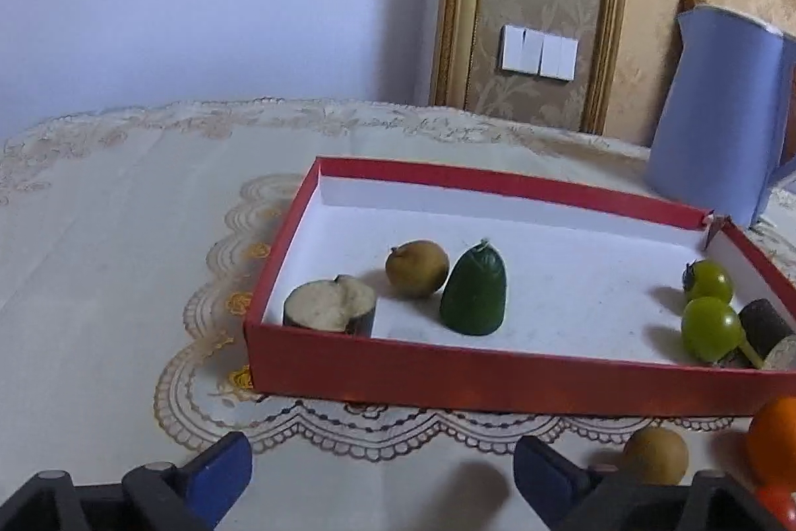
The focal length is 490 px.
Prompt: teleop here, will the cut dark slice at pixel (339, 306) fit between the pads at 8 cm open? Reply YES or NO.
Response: YES.

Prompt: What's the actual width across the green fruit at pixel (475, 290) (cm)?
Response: Maybe 2.6 cm.

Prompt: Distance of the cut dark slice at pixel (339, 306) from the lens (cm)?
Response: The cut dark slice at pixel (339, 306) sits about 17.5 cm away.

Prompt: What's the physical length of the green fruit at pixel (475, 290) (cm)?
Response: 4.2 cm end to end.

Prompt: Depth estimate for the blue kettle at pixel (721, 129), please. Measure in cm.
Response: It's 37.8 cm away.

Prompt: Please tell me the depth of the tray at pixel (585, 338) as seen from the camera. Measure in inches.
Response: I'd estimate 8.9 in.

